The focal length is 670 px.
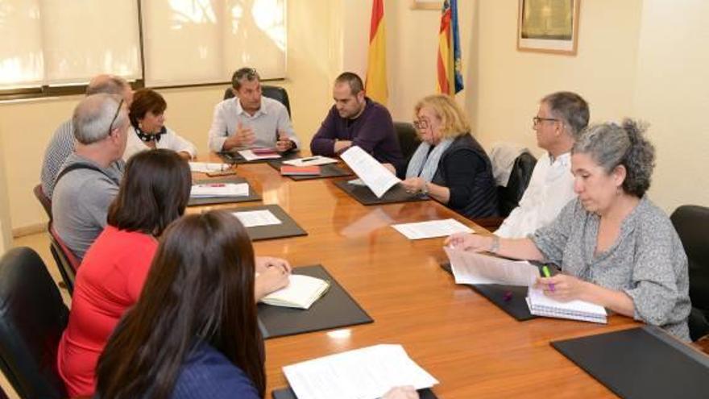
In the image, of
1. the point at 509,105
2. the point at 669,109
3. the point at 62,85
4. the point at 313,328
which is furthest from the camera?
the point at 62,85

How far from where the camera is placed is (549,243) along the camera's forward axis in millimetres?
2275

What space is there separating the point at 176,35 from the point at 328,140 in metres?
1.95

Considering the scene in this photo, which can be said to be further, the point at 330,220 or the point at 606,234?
the point at 330,220

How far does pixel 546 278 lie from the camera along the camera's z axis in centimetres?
186

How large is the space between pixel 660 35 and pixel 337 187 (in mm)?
1581

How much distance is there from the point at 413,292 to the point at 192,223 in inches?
37.8

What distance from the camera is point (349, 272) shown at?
7.10 ft

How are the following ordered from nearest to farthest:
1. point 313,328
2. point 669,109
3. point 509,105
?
point 313,328 < point 669,109 < point 509,105

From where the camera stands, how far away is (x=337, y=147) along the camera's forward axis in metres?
4.05

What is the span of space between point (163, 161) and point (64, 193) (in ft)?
2.16

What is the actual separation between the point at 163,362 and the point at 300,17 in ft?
16.5

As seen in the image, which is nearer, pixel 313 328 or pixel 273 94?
pixel 313 328

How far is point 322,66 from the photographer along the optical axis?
5.93m

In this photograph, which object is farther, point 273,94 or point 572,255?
point 273,94

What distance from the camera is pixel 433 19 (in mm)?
4945

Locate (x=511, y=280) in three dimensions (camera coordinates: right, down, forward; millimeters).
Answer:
(467, 240, 1984)

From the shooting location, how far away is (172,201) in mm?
1834

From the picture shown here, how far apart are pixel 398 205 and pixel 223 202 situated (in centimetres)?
79

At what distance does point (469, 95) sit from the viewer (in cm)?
458

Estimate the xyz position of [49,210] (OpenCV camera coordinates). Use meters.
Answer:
(-1.27, 0.05, 2.78)

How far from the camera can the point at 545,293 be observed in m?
1.89

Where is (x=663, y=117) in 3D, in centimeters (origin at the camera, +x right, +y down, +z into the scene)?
(125, -33, 271)
